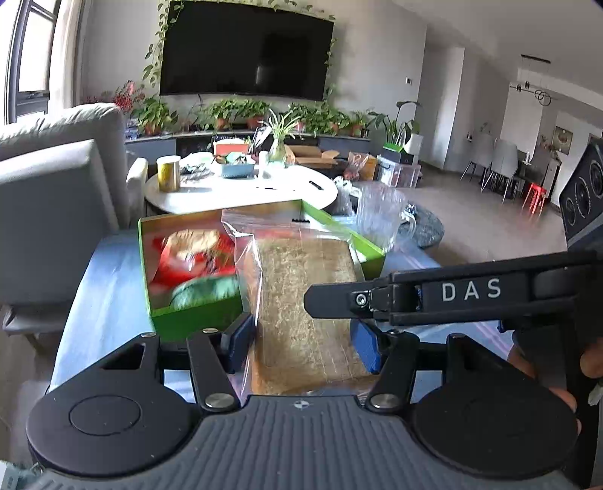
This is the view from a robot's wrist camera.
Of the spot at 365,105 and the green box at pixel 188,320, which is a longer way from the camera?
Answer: Looks like the spot at 365,105.
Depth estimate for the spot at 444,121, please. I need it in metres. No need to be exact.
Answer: 3.58 m, roughly.
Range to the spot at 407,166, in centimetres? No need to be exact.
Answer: Roughly 268 cm from the viewpoint.
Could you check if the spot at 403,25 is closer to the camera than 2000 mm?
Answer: no
